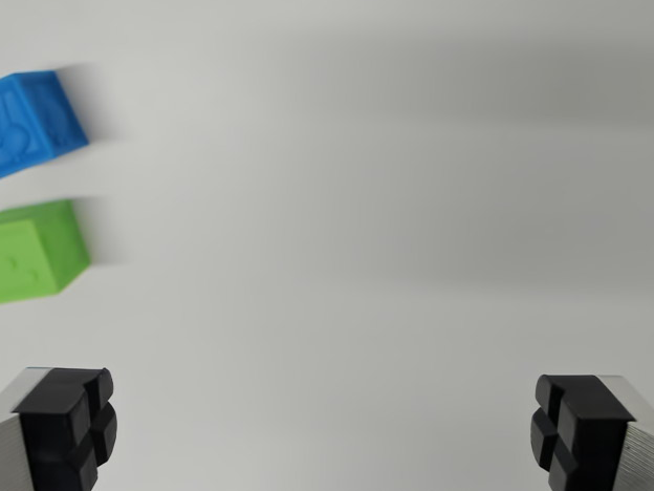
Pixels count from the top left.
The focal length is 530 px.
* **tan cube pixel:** Tan cube not visible.
* **range to the blue cube (m):** 0.327
